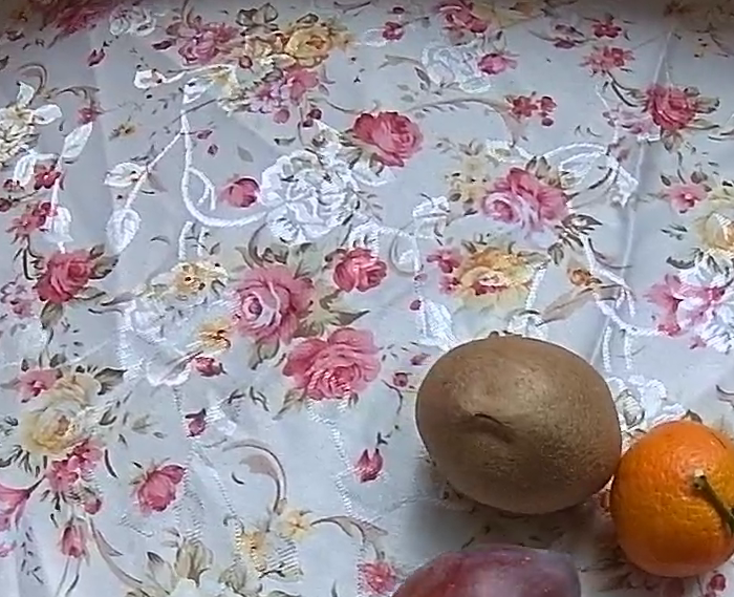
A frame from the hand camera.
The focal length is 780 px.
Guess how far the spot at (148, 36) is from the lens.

approx. 32.2 cm

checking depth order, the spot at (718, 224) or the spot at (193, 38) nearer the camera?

the spot at (718, 224)

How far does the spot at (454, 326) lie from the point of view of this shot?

approx. 24.2 cm

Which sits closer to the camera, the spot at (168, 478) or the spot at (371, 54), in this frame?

the spot at (168, 478)

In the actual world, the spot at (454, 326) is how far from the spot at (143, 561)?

approx. 11.9 cm

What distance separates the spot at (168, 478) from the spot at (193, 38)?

approx. 18.6 cm

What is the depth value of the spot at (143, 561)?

approx. 21.9 cm

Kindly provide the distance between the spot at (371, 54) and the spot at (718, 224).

approx. 14.6 cm

